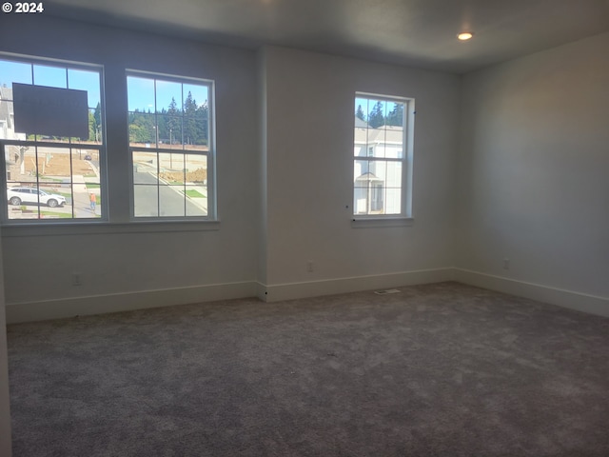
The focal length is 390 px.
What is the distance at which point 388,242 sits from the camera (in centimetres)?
524

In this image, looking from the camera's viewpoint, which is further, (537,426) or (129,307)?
(129,307)

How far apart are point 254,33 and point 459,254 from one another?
3980mm

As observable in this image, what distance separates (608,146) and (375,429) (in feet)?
12.4

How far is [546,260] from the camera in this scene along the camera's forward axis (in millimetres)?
4543

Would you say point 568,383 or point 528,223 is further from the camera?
point 528,223

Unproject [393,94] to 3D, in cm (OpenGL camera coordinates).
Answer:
(115, 174, -510)

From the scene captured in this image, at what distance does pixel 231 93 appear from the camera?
4453 mm

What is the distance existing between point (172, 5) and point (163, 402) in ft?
10.3

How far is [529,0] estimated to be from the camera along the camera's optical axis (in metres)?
3.24

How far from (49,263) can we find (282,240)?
2339 mm

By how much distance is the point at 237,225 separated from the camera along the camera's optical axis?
4.61 metres

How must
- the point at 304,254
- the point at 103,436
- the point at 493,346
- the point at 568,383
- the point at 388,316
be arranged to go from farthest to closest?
the point at 304,254 → the point at 388,316 → the point at 493,346 → the point at 568,383 → the point at 103,436

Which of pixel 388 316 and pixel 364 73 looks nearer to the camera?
pixel 388 316

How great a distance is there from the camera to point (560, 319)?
155 inches

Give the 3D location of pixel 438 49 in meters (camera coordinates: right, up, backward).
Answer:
(1.52, 2.03, -4.48)

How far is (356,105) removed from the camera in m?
4.98

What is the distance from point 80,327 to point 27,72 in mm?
2409

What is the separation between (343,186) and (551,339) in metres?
2.67

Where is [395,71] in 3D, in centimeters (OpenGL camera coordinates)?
(117, 202, -508)

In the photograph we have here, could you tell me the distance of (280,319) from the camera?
3887 mm

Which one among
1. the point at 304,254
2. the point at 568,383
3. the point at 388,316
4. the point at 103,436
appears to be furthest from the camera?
the point at 304,254

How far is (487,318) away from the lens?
3.96m
